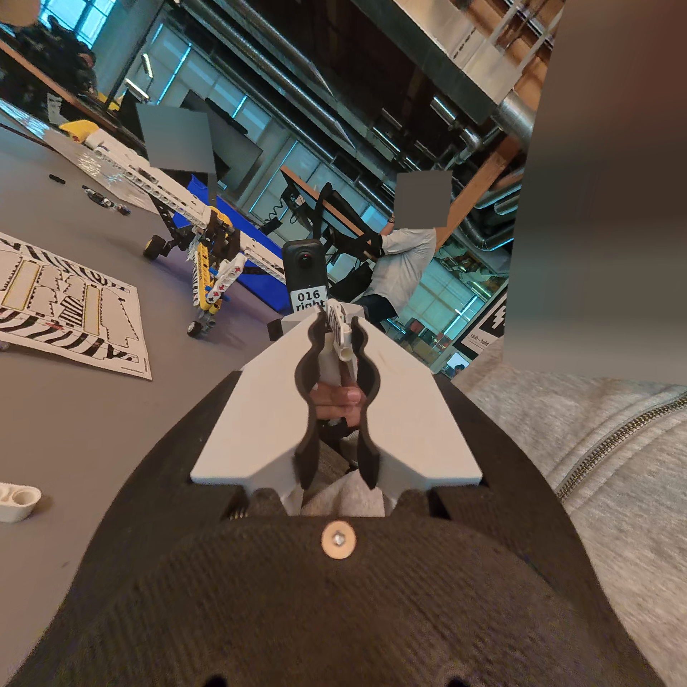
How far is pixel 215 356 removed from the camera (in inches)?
10.80

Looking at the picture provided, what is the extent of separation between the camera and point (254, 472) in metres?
0.064

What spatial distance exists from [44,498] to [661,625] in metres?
0.237

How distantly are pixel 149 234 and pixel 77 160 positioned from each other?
25.2 cm

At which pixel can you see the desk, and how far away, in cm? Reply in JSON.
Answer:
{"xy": [74, 427], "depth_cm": 13.3}

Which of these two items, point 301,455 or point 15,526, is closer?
point 301,455

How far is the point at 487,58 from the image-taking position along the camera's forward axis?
2.125 metres

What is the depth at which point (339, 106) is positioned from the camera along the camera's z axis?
4232 mm

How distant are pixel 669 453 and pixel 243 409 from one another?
7.94 inches

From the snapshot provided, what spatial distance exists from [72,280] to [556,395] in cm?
37.1

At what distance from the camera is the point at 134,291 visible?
0.893 feet

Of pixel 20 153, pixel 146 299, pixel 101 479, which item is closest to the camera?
pixel 101 479

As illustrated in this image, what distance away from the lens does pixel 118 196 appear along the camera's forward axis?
1.658 ft

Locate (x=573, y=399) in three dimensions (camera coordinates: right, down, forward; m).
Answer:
(0.156, 0.038, 0.195)

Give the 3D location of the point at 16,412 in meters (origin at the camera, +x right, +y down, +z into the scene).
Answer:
(-0.138, 0.029, 0.122)

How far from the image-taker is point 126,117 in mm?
2902

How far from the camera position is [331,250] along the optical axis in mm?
2660

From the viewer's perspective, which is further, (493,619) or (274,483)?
(274,483)
